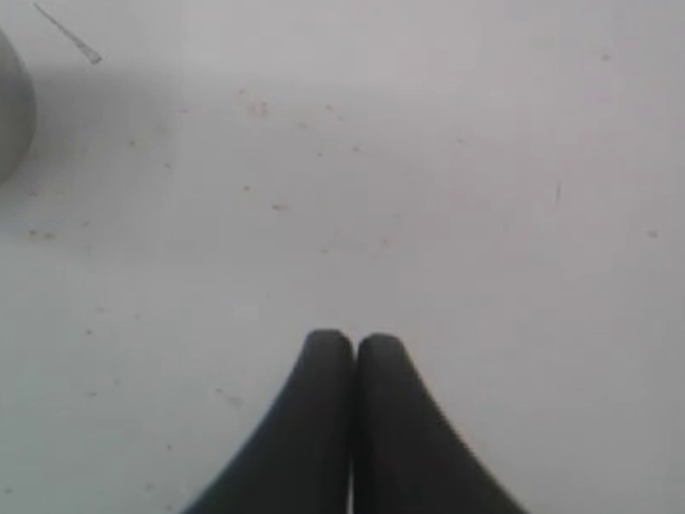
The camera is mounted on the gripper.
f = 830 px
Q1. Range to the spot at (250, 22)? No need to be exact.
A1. 0.37 m.

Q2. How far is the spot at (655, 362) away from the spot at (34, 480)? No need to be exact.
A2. 0.24 m.

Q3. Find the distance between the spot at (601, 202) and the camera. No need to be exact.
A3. 0.36 m.

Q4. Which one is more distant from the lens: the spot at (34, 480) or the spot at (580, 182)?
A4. The spot at (580, 182).

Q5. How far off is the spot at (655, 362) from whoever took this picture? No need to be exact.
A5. 0.34 m.

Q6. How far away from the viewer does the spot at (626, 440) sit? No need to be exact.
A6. 0.33 m.

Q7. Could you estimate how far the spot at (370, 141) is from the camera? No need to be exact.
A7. 0.36 m.

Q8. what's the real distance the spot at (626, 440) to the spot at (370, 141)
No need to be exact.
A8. 0.16 m.

